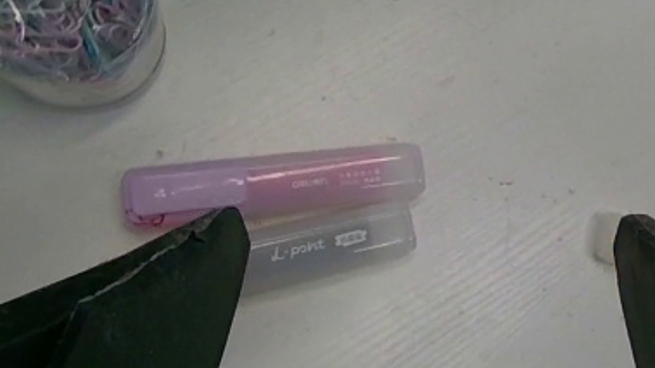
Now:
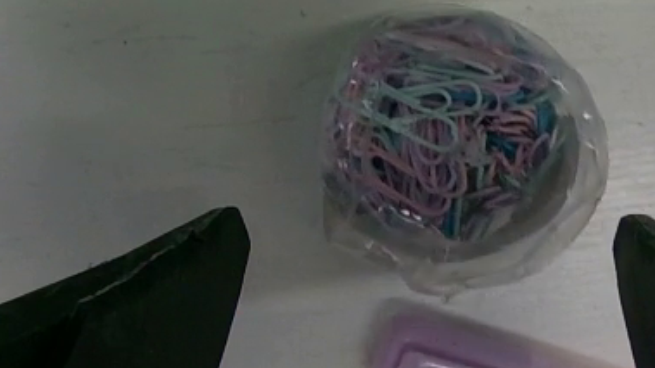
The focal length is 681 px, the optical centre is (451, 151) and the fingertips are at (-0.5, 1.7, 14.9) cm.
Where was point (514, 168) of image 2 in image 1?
[114, 10]
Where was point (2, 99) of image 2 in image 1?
out of view
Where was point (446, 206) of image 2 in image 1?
[83, 46]
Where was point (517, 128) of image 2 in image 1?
out of view
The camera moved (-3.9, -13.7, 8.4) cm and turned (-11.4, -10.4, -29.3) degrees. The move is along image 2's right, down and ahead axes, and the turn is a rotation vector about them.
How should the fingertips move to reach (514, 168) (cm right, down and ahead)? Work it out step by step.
In image 1: (114, 10)
Lens distortion: small
Without the rotation = (114, 10) rotated by (11.4, 10.4, 29.3) degrees = (377, -245)
Parallax in y = -245 - 168 = -413 px
Pixels from centre = -245 - 151 = -396 px
Depth = (focal length * move down - pixels from centre * move ahead) / parallax = (681 * (-13.7) - (-396) * 8.4) / (-413) = (-9329.7 - (-3326.4)) / (-413) = -6003.3 / (-413) = 14.5 cm
Right of the camera = (x - centre x) * depth / focal length = (514 - 451) * 14.5 / 681 = 1.3 cm
Down from the camera = (y - centre y) * depth / focal length = (168 - 151) * 14.5 / 681 = 0.4 cm
From the fingertips = (right, down, depth) - fingertips = (1.3, 0.4, 14.5) - (-0.5, 1.7, 14.9) = (1.8, -1.3, -0.4) cm
Between the fingers? maybe
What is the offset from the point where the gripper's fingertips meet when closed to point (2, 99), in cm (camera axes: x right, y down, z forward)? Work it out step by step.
In image 1: out of view, so can't triangulate
Depth by eye ~ 16.6 cm
Right of the camera ~ -11.1 cm
Down from the camera ~ -1.3 cm
From the fingertips = (right, down, depth) - fingertips = (-11.1, -1.3, 16.6) - (-0.5, 1.7, 14.9) = (-10.6, -3.0, 1.7) cm
Between the fingers? no
